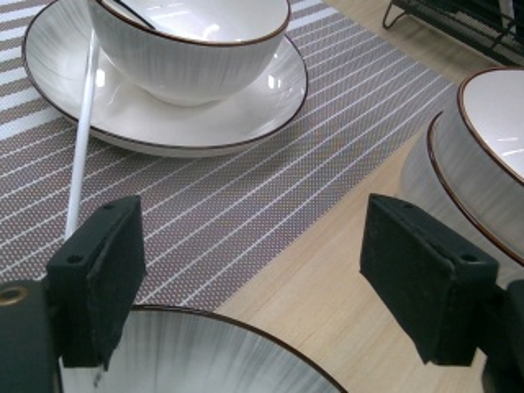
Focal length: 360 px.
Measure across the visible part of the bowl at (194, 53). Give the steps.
Physical size ≈ 9.2 cm
Edges: (105, 53), (274, 53)
Apparent size = 274 − 105 = 169 px
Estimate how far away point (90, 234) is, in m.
0.08
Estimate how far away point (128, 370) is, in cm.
12.6
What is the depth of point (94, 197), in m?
0.19
